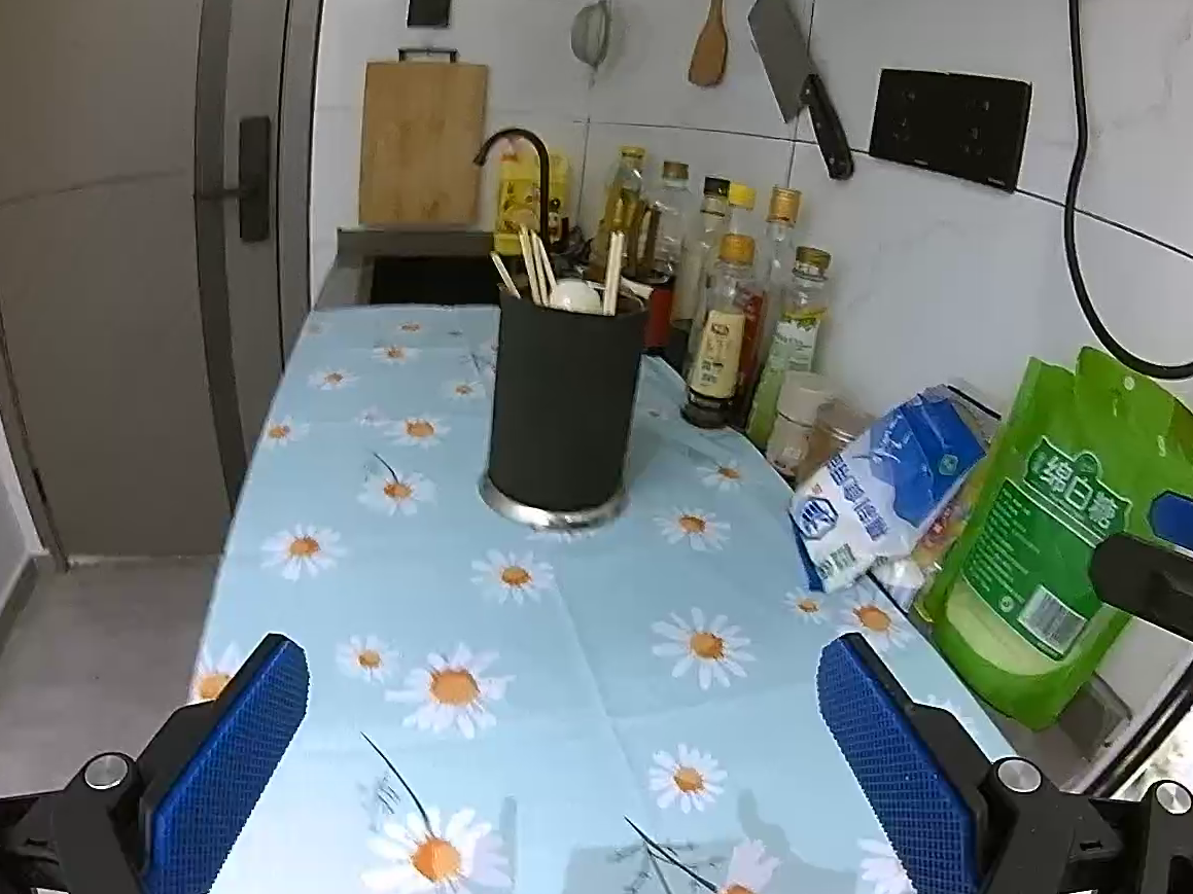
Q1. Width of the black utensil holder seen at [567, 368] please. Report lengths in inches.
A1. 3.9 in.

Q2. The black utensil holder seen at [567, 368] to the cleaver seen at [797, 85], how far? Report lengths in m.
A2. 0.444 m.

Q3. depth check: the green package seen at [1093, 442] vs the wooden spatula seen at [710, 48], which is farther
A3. The wooden spatula.

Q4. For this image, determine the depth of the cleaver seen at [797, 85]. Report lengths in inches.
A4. 22.0 in.

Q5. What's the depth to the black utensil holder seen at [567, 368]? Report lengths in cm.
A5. 41.6 cm.

